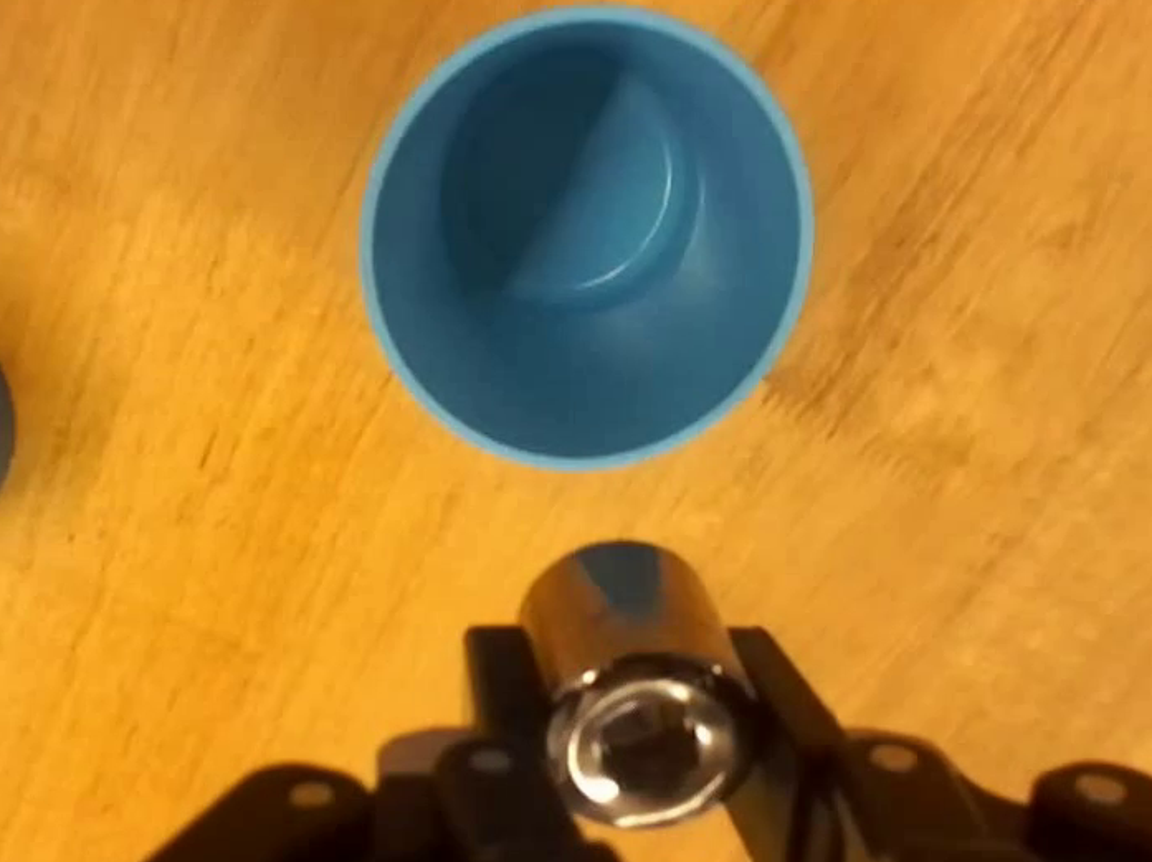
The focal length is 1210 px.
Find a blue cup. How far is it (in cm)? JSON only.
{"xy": [587, 203], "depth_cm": 27.6}
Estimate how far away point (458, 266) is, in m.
0.276
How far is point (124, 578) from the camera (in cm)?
33.8
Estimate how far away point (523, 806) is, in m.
0.118
